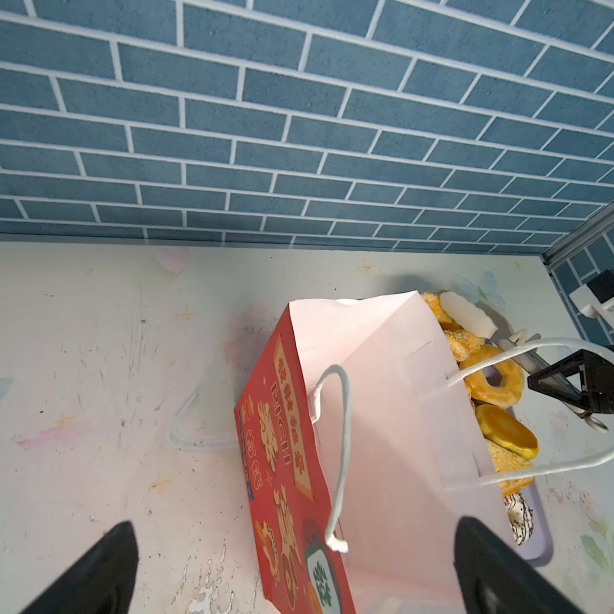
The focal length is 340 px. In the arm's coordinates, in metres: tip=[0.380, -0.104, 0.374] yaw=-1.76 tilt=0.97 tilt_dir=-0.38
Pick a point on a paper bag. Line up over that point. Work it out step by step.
Paper bag: at (421, 459)
Spot straight below the gripper: (207, 530)
Gap right in the picture ≈ 0.155 m
Gap up in the picture ≈ 0.048 m
Picture right, in the arm's axes = (cos(yaw), sin(yaw)) = (cos(-1.76), sin(-1.76)) = (-0.188, -0.982)
Picture up, in the arm's axes = (-sin(yaw), cos(yaw)) = (0.982, -0.188)
Move = gap right × picture right + gap up × picture up = 0.155 × (-0.188, -0.982) + 0.048 × (0.982, -0.188) = (0.018, -0.161) m
New position = tip + move = (0.380, -0.104) + (0.018, -0.161) = (0.398, -0.265) m
Length of the move = √(0.018² + (-0.161)²) = 0.162 m
Already lined up (within 0.02 m)? 0.162 ≥ 0.02, so no
